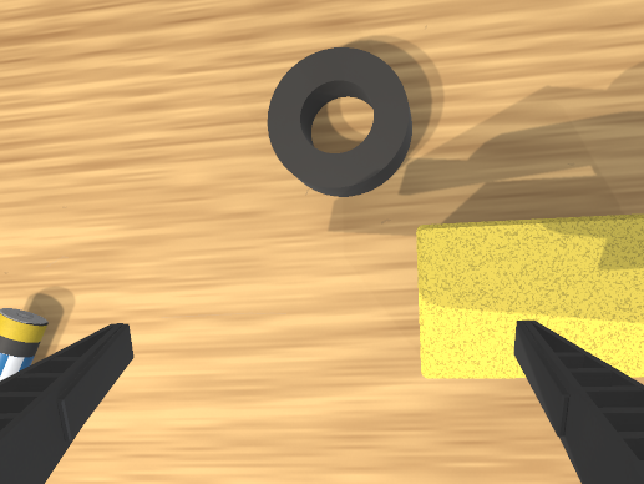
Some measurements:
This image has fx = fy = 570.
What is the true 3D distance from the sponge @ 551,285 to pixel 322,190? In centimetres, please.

Looks like 10.4 centimetres.

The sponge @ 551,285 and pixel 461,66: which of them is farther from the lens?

Pixel 461,66 is further away.

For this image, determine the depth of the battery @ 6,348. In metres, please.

Around 0.266 metres.

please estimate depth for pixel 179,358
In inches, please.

10.5 inches.

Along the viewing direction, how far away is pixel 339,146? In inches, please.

The camera is 10.3 inches from pixel 339,146.

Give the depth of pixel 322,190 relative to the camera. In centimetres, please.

It's 25.0 centimetres away.

